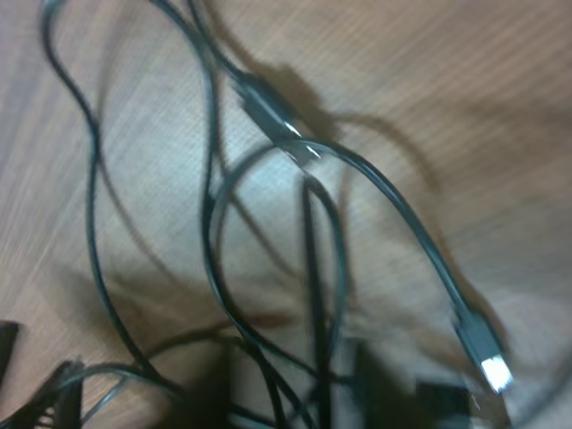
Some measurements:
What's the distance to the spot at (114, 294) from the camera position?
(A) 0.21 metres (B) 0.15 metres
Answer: A
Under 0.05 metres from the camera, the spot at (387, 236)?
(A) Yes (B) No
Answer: B
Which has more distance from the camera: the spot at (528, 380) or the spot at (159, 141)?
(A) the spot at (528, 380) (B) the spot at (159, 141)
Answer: B
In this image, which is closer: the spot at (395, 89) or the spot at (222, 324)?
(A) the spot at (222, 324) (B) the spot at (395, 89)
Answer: B
